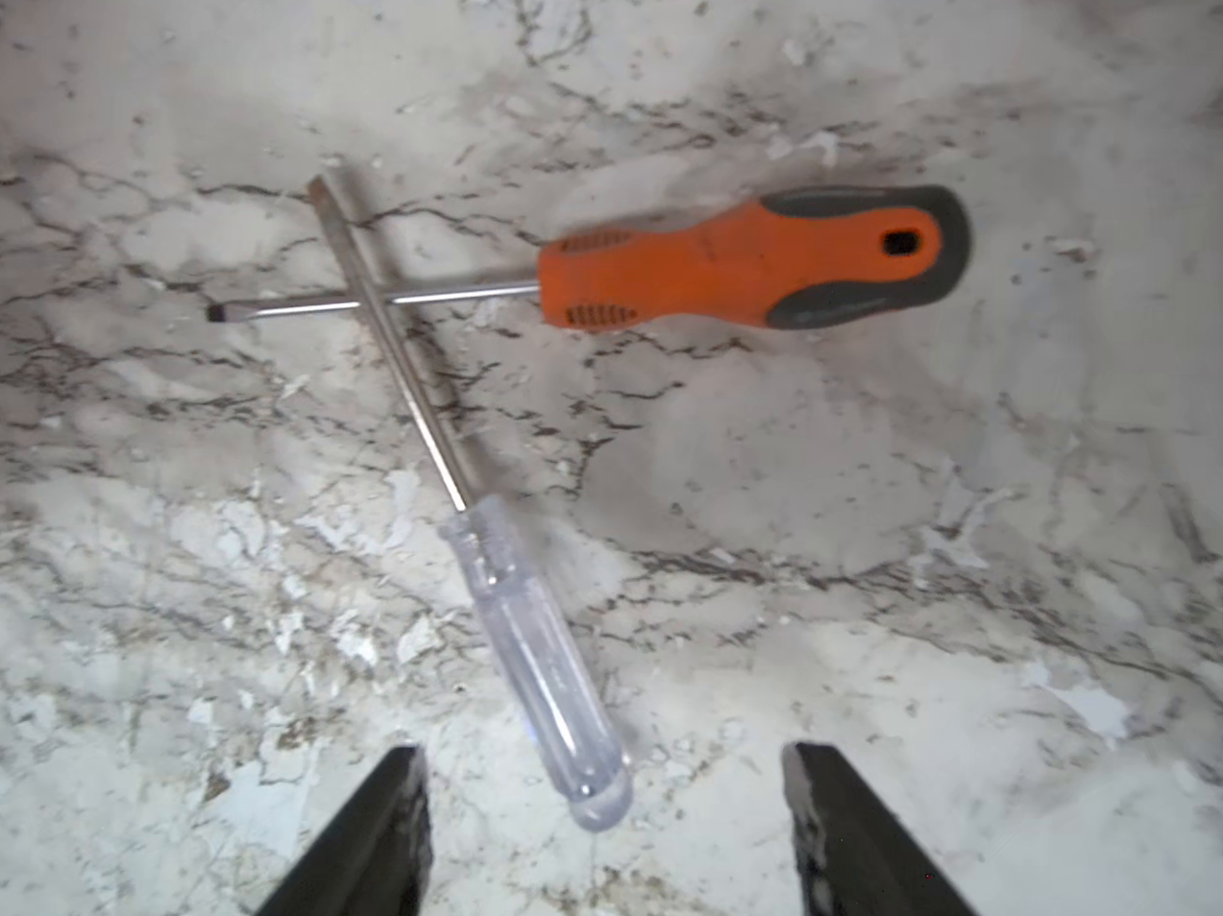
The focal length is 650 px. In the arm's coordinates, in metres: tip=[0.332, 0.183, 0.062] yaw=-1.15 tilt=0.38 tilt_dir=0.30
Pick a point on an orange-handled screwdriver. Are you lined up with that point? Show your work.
Orange-handled screwdriver: pixel (747, 254)
Spot straight below the gripper: (585, 636)
Gap right in the image ≈ 0.029 m
Gap up in the image ≈ 0.078 m
Image right, in the arm's axes = (cos(yaw), sin(yaw)) = (cos(-1.15), sin(-1.15)) = (0.408, -0.913)
Image up, in the arm's axes = (-sin(yaw), cos(yaw)) = (0.913, 0.408)
Move = gap right × image right + gap up × image up = 0.029 × (0.408, -0.913) + 0.078 × (0.913, 0.408) = (0.083, 0.005) m
Goal = tip + move = (0.332, 0.183) + (0.083, 0.005) = (0.415, 0.188) m
Distance to move = √(0.083² + 0.005²) = 0.083 m
Lined up (within 0.02 m)? 0.083 ≥ 0.02, so no
